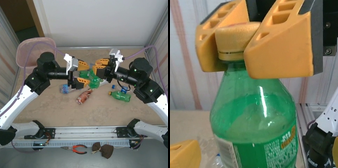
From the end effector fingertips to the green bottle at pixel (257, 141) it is 0.7 cm.
